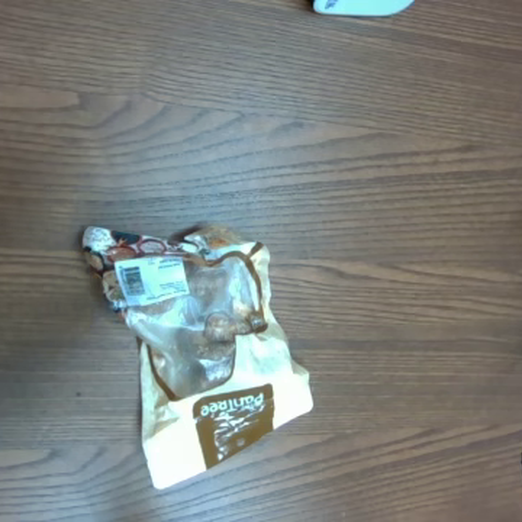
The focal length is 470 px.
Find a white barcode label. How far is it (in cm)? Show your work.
Pixel: (152, 277)
Opposite edges: (121, 285), (184, 273)
Size in pixels = √((184 - 121)² + (285 - 273)²) = 64 px
Physical size ≈ 4.7 cm
Depth = focal length · physical size / size in pixels = 470 · 4.7 / 64 = 34.5 cm
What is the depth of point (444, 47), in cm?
43.8
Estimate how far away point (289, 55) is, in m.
0.402
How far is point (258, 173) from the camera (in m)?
0.404
